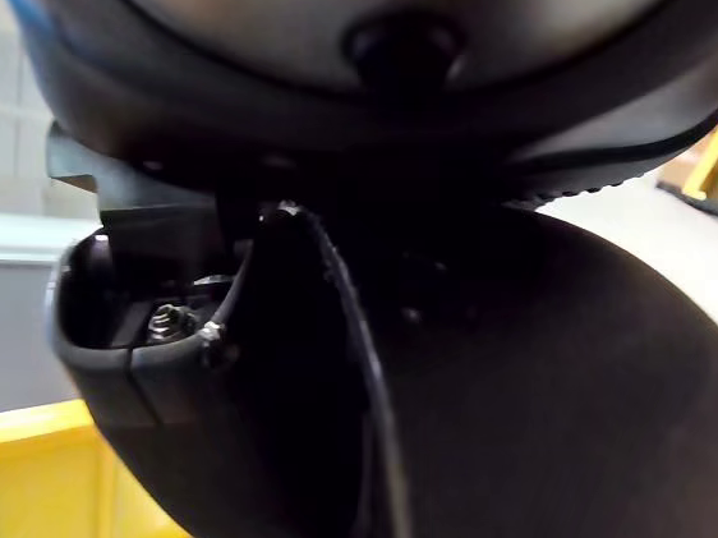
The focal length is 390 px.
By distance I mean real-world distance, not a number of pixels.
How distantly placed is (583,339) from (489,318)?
1.8 cm

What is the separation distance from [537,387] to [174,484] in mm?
72

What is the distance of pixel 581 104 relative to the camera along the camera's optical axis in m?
0.06

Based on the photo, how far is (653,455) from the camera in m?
0.06

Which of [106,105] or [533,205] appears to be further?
[533,205]

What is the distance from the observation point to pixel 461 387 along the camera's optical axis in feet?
0.20

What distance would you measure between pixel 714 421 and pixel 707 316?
1.14 inches

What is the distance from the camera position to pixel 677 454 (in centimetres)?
5.6

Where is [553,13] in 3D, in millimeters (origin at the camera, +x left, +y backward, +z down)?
(-25, -51, -33)

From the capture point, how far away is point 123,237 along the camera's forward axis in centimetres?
7.7

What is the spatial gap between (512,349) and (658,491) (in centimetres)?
2.8

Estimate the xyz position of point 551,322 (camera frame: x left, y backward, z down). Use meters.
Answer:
(-0.037, -0.074, 0.011)

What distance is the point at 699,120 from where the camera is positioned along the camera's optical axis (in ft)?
0.22

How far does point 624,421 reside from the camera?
0.06 meters

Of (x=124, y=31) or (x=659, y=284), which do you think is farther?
(x=659, y=284)

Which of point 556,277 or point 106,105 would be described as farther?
point 556,277

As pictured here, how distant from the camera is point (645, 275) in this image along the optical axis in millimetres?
86

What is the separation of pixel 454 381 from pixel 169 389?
0.05 m

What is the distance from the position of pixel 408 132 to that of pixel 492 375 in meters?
0.04

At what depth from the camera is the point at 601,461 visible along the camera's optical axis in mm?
53

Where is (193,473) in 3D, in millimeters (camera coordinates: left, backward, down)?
(32, -74, 40)
